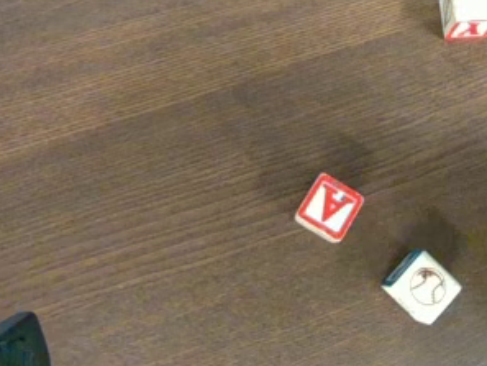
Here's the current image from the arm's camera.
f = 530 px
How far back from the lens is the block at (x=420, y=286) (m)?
0.303 meters

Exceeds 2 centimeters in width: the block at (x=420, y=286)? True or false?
true

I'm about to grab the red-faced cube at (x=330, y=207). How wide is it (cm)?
3.0 centimeters

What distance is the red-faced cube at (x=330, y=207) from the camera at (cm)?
31.0 centimeters

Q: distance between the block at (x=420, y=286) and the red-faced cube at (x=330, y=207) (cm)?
6.8 centimeters

